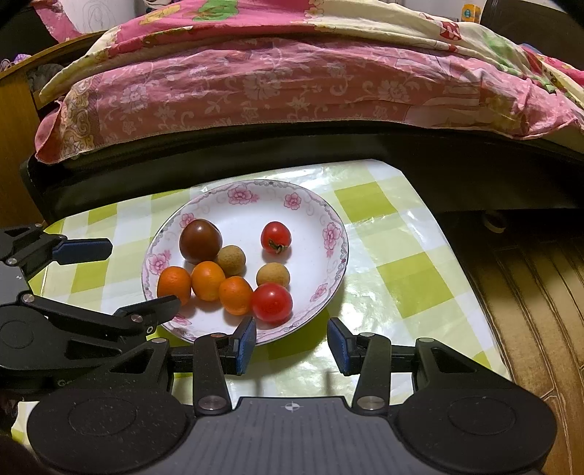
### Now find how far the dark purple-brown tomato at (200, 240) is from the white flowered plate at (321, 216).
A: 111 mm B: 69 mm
A: 111 mm

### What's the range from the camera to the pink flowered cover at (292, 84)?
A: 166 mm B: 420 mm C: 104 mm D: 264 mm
D: 264 mm

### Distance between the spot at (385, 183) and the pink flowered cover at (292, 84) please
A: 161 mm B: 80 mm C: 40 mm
A: 161 mm

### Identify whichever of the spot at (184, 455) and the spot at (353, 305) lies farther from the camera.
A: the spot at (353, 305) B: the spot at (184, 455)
A: the spot at (353, 305)

